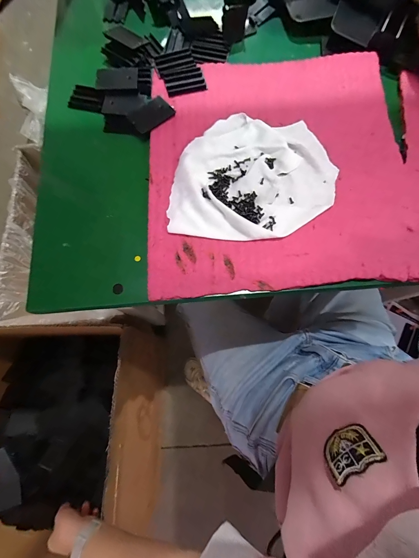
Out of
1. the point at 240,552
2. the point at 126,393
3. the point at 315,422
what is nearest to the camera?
the point at 240,552

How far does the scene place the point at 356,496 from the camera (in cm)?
17.5

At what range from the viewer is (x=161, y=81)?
34.5 centimetres

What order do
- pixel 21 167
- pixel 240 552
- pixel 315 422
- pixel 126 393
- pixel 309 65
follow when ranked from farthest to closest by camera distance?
pixel 21 167
pixel 126 393
pixel 309 65
pixel 315 422
pixel 240 552

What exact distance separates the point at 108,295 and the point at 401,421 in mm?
291

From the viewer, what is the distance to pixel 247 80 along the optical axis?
13.67 inches

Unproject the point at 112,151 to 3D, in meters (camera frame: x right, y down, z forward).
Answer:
(-0.124, -0.162, 0.324)

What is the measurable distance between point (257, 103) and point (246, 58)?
0.329ft

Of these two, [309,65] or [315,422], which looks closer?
[315,422]

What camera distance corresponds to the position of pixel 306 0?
37.2 cm

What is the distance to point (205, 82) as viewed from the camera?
34.6 cm

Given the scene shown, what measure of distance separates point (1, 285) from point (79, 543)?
580 mm

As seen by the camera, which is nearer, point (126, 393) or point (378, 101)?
point (378, 101)

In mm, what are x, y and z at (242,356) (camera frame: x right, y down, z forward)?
(62, 147, 483)

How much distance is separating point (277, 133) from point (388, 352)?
1.185ft

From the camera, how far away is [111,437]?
491 millimetres

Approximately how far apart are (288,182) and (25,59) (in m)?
1.779

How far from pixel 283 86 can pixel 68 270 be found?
363mm

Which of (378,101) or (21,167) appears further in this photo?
(21,167)

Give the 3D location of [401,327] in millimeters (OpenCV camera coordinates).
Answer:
(676, 171, 901)

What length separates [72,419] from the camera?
0.769 m

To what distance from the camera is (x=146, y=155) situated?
0.323 meters

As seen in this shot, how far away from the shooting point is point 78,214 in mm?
306
